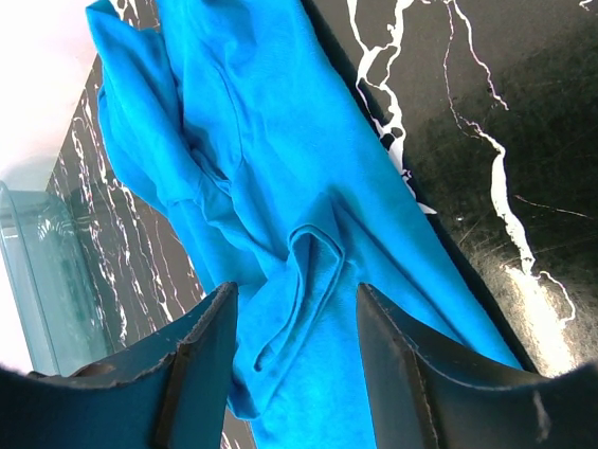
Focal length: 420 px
> How far does the camera sit from the shirt at (274, 172)?
24.0 cm
> How far is the spot at pixel (169, 275) located from the shirt at (274, 172)?
21.1 cm
> How far does the spot at pixel (583, 101) lie from the point of view of this shot?
13.4 cm
> Report the depth difference of the spot at pixel (165, 261) with respect to the spot at pixel (281, 2).
18.8 cm
> Is the spot at pixel (95, 240) nearer the camera than the spot at pixel (330, 120), or is it the reverse?
the spot at pixel (330, 120)
> Could you estimate how far the spot at pixel (169, 275) is from the camera?
40.1 cm
